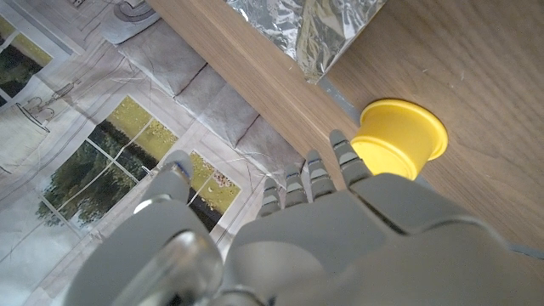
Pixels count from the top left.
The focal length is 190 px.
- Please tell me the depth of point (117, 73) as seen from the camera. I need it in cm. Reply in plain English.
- In camera coordinates, point (117, 73) has a depth of 46cm.
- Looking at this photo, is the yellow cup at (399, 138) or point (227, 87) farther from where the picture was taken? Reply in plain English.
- Depth comparison of the yellow cup at (399, 138) and point (227, 87): the farther is point (227, 87).
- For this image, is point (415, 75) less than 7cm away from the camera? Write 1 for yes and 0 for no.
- 0
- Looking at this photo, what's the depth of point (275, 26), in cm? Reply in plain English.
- In this image, the depth of point (275, 26) is roughly 22cm.
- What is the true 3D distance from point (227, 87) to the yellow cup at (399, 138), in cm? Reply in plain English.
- The Euclidean distance from point (227, 87) to the yellow cup at (399, 138) measures 42cm.
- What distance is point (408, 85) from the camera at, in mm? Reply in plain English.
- From the viewpoint of this photo, point (408, 85) is 169mm away.
